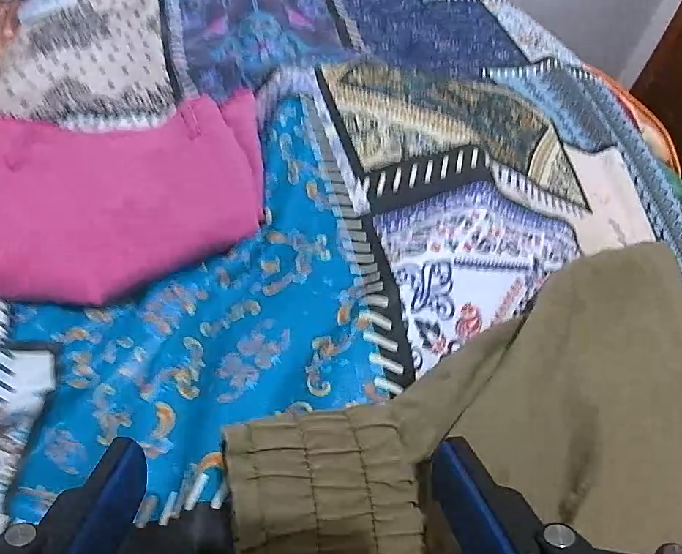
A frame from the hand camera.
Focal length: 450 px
Locate a patchwork bed cover and estimate the distance from the camera (inches).
Answer:
258,324, 7.8 inches
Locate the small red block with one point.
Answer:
can't see any small red block
